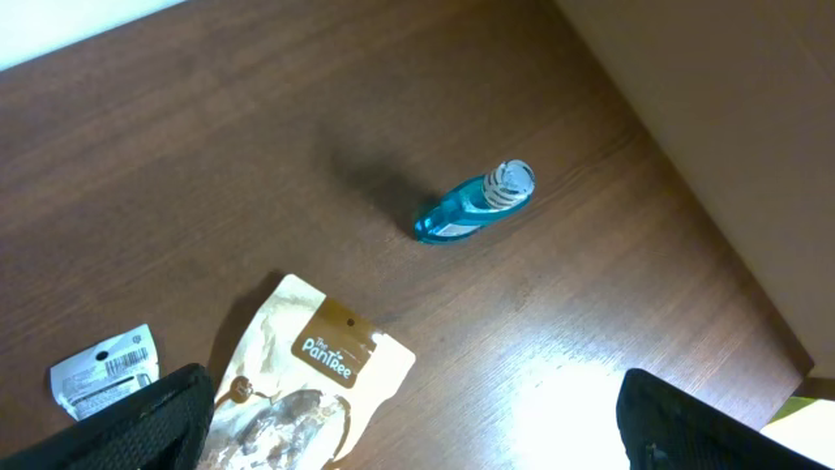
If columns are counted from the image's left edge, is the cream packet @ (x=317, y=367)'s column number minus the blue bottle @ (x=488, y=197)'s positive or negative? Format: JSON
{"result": "negative"}
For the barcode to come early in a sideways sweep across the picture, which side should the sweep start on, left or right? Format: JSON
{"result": "left"}
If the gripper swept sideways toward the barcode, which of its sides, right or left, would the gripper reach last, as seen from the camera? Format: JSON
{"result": "left"}
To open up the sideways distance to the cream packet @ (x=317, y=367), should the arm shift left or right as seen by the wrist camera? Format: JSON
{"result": "right"}
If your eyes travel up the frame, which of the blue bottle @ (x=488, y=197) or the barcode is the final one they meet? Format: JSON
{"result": "the blue bottle"}
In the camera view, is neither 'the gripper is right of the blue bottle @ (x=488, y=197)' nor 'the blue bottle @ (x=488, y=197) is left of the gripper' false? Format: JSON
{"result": "no"}
